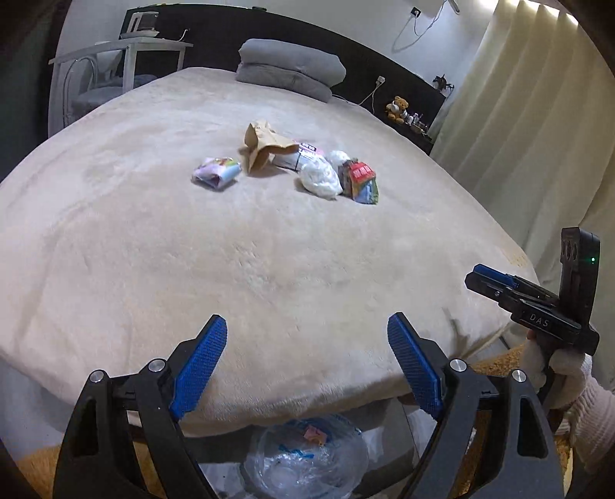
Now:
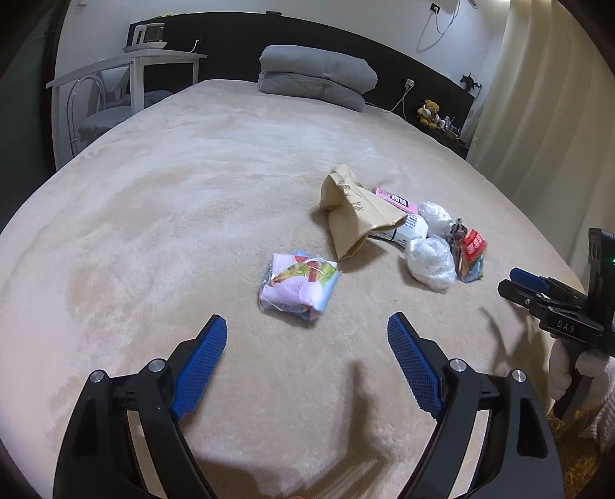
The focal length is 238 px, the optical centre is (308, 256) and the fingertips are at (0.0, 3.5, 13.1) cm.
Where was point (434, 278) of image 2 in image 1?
[318, 185]
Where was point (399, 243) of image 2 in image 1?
[301, 171]
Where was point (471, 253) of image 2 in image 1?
[357, 177]
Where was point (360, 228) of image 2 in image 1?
[258, 147]
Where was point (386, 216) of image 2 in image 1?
[280, 142]
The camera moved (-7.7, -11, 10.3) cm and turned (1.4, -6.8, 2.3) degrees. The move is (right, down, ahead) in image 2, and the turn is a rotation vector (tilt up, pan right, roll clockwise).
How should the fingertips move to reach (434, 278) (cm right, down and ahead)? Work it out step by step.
In image 1: (318, 185)
Lens distortion: too large to triangulate
Depth by eye ≈ 20.7 cm
Right of the camera ≈ 12.2 cm
Down from the camera ≈ 2.1 cm
Offset = (right, down, depth) − fingertips = (12.2, 2.1, 20.7) − (0.0, 3.5, 13.1) = (12.2, -1.4, 7.6) cm
Between the fingers? no
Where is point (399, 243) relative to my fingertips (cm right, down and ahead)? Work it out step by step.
In image 1: (301, 171)
Lens distortion: too large to triangulate
Depth by eye ≈ 25.5 cm
Right of the camera ≈ 10.3 cm
Down from the camera ≈ -1.5 cm
Offset = (right, down, depth) − fingertips = (10.3, -1.5, 25.5) − (0.0, 3.5, 13.1) = (10.3, -5.0, 12.4) cm
Between the fingers? no
